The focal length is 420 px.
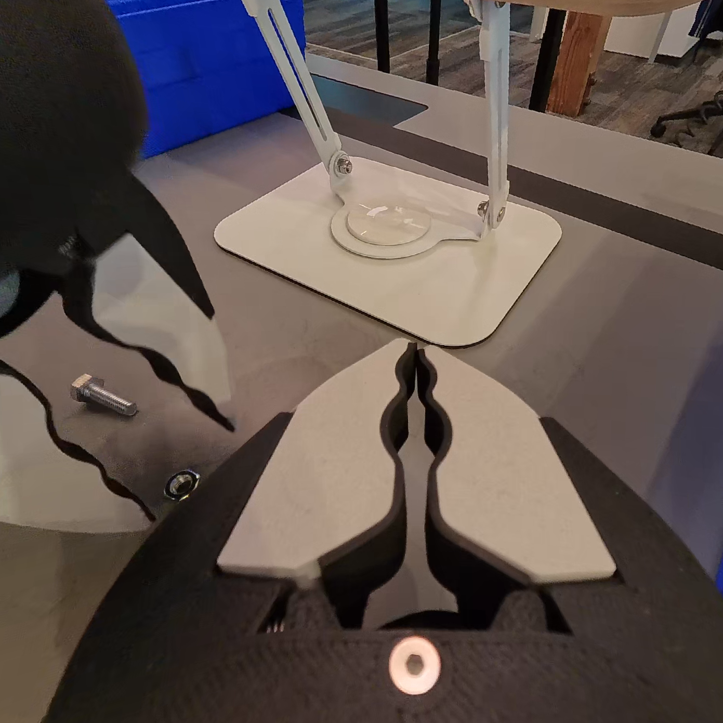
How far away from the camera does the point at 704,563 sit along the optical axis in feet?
0.488

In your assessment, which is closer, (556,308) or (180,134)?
(556,308)

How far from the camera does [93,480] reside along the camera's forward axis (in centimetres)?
14.8

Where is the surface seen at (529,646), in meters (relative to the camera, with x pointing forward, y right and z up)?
(0.049, 0.021, -0.036)

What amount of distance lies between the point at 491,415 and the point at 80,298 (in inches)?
4.91

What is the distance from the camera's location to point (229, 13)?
401 mm

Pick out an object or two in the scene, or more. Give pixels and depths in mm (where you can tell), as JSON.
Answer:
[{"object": "nut", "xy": [181, 484]}, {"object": "bolt", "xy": [103, 396], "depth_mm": 228}]

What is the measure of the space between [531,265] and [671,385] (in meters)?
0.116

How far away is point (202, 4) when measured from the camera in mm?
384

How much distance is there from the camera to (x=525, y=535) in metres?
0.066

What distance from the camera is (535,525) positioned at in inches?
2.65

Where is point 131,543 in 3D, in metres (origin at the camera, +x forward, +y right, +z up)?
(0.184, -0.092, -0.075)

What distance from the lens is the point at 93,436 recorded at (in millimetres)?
222

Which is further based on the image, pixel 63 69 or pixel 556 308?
pixel 556 308

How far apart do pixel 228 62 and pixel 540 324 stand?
394 mm

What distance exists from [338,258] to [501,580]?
0.261 metres

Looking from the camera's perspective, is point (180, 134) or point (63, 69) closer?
point (63, 69)

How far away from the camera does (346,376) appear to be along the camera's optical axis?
110 mm
